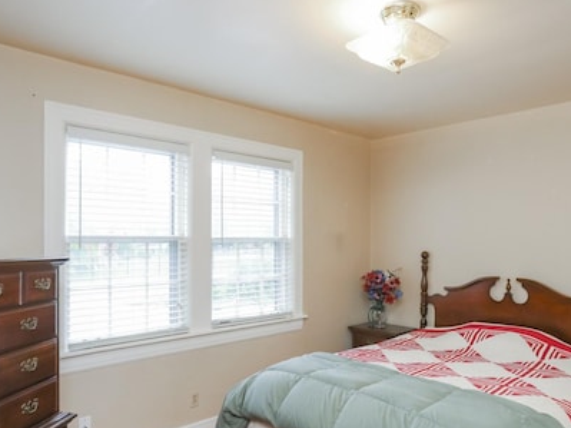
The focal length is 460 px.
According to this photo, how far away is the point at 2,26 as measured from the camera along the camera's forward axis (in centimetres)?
241

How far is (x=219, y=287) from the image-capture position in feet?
11.5

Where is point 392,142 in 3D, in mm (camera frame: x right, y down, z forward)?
(1089, -712, 4582)

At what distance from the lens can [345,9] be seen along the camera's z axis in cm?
212

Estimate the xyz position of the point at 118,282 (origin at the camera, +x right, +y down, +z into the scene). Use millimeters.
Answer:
(-1079, 452, 3006)

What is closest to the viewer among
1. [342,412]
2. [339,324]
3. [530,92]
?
[342,412]

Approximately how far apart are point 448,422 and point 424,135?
3.05 meters

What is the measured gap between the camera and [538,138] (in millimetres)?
3520

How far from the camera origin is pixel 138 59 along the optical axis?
2779 mm

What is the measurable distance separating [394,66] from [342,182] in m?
2.29

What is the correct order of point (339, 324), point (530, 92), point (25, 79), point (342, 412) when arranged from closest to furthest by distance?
1. point (342, 412)
2. point (25, 79)
3. point (530, 92)
4. point (339, 324)

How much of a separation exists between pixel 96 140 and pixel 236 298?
1.52m

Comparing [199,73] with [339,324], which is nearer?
[199,73]

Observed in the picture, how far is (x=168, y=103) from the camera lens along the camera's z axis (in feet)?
10.7

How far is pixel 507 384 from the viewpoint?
246 cm

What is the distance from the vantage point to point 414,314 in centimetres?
428

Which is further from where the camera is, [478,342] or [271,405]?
[478,342]

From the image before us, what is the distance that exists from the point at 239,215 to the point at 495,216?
2136mm

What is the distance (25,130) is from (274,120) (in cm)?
185

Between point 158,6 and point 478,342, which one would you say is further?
point 478,342

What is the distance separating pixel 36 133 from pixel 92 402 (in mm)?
1636

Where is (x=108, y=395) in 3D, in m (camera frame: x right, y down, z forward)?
(-1.12, 1.16, 2.89)

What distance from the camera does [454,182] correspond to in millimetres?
4048
